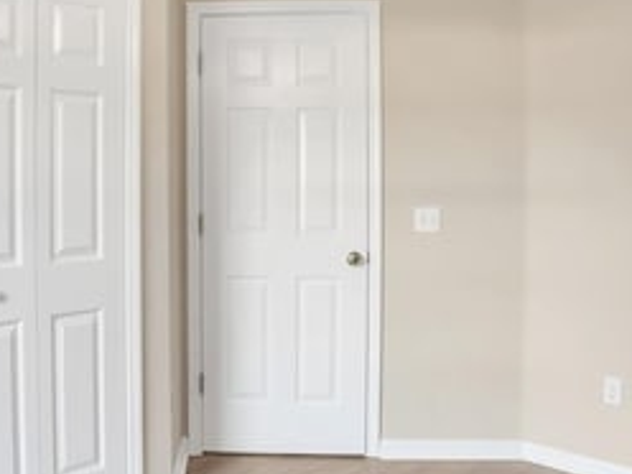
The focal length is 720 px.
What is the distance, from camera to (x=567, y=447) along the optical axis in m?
3.46

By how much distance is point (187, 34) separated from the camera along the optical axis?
3334mm

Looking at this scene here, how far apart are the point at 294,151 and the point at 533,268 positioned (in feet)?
4.07

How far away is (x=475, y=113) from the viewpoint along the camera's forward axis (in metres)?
3.52

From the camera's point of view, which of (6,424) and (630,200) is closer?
(6,424)

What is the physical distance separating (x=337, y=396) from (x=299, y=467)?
0.39 meters

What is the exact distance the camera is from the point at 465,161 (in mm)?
3519

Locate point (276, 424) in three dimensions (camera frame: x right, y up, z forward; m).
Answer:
(-0.21, -0.91, 3.47)

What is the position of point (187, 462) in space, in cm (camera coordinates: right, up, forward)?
(-61, -105, 328)

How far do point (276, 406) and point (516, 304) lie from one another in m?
1.23

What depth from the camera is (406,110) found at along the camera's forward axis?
11.4 ft

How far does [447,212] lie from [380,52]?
81 centimetres

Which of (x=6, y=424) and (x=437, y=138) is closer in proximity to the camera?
(x=6, y=424)

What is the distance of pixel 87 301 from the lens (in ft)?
8.28

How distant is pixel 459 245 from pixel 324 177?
71cm

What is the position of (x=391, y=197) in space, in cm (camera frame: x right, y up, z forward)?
(33, 18, 350)

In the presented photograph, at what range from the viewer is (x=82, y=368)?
2.52 metres

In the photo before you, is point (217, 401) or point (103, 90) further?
point (217, 401)

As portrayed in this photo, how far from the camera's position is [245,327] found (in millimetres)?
3457

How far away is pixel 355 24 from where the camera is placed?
11.3 feet

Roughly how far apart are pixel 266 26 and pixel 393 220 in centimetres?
110
